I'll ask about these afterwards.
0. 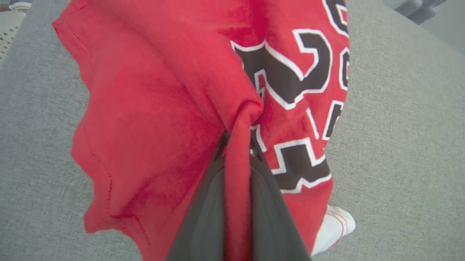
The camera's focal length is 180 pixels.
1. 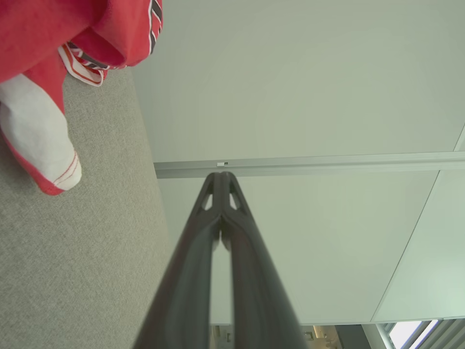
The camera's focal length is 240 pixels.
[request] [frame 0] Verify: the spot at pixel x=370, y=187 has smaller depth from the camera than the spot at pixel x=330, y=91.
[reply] nope
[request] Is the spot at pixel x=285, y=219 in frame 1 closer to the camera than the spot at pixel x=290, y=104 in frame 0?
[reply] nope
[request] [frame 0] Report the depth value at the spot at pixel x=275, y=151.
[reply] ~9.9 cm
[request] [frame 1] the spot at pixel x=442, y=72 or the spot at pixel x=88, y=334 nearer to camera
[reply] the spot at pixel x=88, y=334
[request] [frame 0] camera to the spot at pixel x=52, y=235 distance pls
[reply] ~13.6 cm
